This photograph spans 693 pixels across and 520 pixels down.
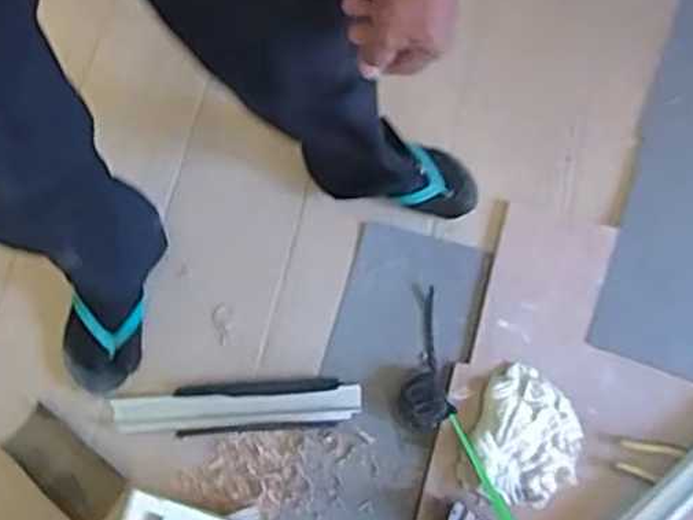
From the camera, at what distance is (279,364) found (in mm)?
1133

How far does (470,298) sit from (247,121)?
438mm

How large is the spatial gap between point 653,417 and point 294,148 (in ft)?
2.116

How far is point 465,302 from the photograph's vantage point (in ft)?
3.783

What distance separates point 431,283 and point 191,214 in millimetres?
373

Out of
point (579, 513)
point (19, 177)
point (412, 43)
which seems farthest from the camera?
point (579, 513)

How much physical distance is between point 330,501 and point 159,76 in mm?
666

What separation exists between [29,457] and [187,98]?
1.827 ft

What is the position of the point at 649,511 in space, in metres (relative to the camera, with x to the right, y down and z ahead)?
(0.398, 0.327, 1.058)

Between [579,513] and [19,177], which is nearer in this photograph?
[19,177]

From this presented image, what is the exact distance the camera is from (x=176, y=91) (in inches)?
47.86

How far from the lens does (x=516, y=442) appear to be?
1.077 metres

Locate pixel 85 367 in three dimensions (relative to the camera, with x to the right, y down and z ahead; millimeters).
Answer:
(-359, 145, 1127)

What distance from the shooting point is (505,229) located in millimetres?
1171

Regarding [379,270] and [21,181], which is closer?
[21,181]

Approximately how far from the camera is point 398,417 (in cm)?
111.3

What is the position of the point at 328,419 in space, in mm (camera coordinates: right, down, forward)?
(-23, 214, 1104)

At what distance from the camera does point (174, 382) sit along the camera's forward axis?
1113mm

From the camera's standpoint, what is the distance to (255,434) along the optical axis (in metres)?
1.116

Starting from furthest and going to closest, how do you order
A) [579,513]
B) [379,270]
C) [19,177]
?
1. [379,270]
2. [579,513]
3. [19,177]

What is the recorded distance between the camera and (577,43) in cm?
122.8

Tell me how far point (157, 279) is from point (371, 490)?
1.390 ft

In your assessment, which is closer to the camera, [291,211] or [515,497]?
[515,497]
